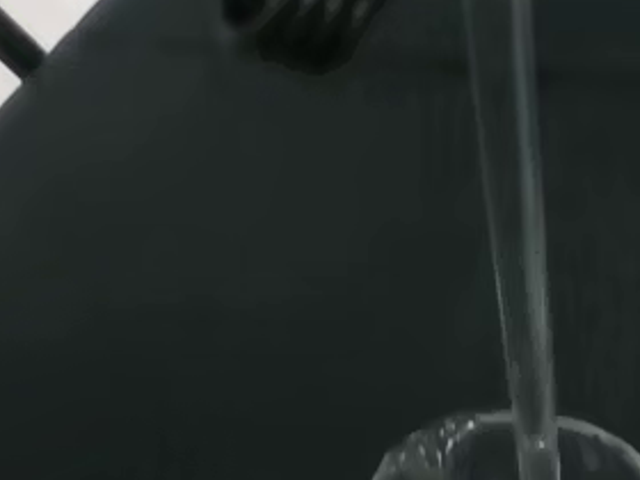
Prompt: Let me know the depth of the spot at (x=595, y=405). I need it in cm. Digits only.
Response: 43.6

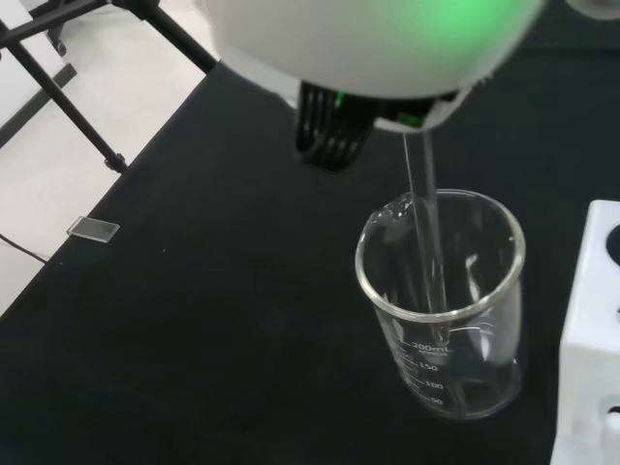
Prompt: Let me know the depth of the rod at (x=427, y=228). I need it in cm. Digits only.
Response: 26.9

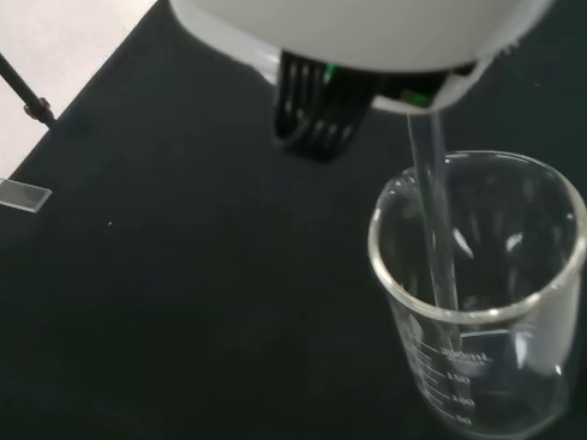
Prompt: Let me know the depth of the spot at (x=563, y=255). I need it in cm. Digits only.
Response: 23.1

